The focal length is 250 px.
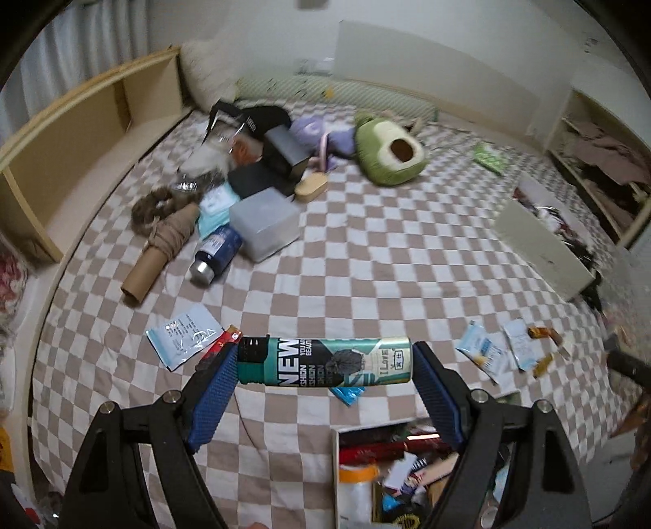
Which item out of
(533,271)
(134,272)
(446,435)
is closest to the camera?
(446,435)

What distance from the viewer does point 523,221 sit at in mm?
433

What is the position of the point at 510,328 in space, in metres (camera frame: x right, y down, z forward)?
(0.346, 0.091, 0.360)

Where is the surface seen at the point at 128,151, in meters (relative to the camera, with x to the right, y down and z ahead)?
(-0.609, -0.399, 0.526)

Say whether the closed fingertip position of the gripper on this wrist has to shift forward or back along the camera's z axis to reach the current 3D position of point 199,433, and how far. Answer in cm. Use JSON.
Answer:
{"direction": "back", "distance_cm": 7.0}

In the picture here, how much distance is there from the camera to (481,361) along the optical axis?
12.47 inches

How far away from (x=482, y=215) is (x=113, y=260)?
847mm

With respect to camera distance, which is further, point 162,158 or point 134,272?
point 162,158

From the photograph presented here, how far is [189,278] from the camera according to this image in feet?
1.175

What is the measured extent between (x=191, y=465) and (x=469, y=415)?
8.3 centimetres

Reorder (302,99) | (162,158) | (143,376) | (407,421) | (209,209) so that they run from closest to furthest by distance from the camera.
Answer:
1. (407,421)
2. (143,376)
3. (209,209)
4. (162,158)
5. (302,99)

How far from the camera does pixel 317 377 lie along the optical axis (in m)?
0.105

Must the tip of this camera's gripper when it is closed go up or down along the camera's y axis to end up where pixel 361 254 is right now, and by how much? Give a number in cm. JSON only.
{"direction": "up", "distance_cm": 7.7}

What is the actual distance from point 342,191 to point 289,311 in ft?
1.023

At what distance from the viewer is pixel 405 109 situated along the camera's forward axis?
86.6 cm

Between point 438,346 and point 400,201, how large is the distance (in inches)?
13.39

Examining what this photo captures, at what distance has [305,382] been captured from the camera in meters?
0.104

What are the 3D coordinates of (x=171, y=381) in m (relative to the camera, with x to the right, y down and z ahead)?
(-0.196, 0.133, 0.261)

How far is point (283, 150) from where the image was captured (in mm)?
433

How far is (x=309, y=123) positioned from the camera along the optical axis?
1.759 feet

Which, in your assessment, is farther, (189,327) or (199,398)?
(189,327)

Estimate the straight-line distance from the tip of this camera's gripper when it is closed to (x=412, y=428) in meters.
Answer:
0.198

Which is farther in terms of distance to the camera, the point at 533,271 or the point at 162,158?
the point at 162,158

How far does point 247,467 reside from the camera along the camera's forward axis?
0.219 m

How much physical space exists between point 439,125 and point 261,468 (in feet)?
4.073

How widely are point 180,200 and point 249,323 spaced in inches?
9.93

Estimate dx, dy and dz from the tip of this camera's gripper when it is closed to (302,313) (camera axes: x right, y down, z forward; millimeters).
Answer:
(-30, 15, 229)
